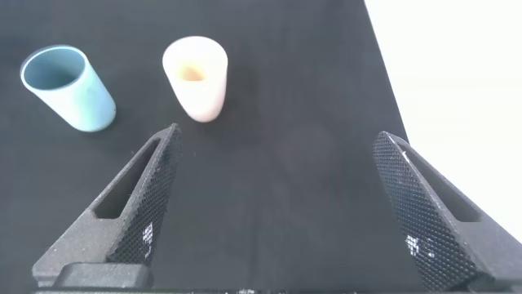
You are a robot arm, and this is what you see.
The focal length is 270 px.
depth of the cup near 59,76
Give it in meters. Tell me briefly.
Seen from the camera, the cup near 59,76 lies at a depth of 0.345 meters.

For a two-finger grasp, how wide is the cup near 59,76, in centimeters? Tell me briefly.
The cup near 59,76 is roughly 7.1 centimeters across.

